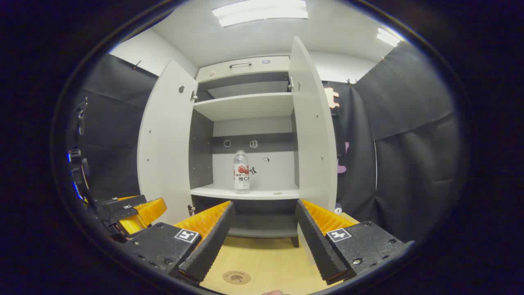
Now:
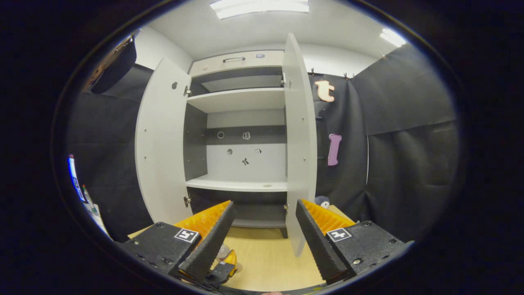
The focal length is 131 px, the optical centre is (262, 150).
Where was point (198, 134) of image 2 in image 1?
[204, 141]
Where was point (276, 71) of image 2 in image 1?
[282, 77]
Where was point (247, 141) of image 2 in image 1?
[254, 149]
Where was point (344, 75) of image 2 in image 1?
[347, 81]
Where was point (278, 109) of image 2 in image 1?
[285, 116]
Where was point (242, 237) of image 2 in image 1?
[251, 247]
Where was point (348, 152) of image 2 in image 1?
[356, 159]
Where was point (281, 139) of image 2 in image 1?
[290, 146]
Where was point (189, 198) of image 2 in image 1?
[193, 206]
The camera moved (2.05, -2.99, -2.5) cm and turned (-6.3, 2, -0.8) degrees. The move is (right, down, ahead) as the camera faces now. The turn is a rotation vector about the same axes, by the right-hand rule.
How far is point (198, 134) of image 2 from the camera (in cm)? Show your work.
Same point in image 1: (204, 141)
Lens distortion: too large to triangulate
Estimated depth ≈ 69.0 cm
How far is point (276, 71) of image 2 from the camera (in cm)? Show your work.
Same point in image 1: (282, 77)
Lens distortion: too large to triangulate
Estimated depth ≈ 54.1 cm
